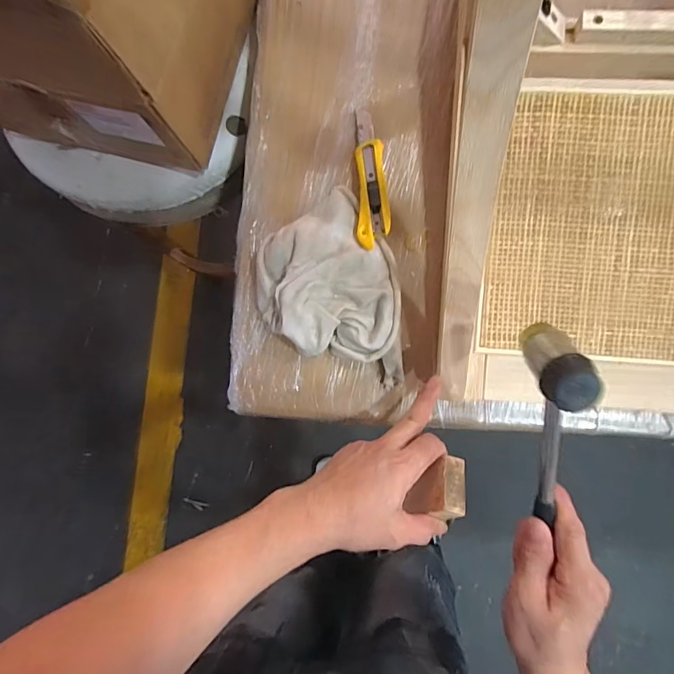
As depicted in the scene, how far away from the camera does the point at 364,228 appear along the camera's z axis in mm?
494

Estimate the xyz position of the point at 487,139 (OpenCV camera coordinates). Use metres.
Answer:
(0.113, -0.148, 0.326)

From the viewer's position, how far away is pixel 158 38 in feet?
1.464

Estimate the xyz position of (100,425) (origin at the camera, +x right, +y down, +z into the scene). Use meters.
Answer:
(-0.740, 0.277, 1.402)

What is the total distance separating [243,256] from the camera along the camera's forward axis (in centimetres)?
53.8

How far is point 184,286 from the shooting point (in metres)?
1.338

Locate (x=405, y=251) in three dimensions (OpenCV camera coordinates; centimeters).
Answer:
(8.1, -10.0, 51.2)

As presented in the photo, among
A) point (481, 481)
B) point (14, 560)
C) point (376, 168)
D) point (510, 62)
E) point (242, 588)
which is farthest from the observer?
point (14, 560)

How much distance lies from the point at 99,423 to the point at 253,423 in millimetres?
519

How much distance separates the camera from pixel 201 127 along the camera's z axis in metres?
0.563

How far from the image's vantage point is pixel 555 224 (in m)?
0.453

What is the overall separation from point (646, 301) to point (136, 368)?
4.470 ft

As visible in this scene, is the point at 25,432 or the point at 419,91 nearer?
the point at 419,91

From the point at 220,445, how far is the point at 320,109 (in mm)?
992

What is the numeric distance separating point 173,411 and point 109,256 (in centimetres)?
51.9

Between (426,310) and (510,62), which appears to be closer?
(510,62)

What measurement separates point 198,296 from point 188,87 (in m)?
0.875

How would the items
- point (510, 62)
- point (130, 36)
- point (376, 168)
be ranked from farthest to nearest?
1. point (376, 168)
2. point (130, 36)
3. point (510, 62)

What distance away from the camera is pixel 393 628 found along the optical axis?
0.527 metres

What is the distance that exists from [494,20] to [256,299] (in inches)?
13.67

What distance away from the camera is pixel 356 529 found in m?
0.360

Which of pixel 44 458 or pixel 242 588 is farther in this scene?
pixel 44 458

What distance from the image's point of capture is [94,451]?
139.4 centimetres
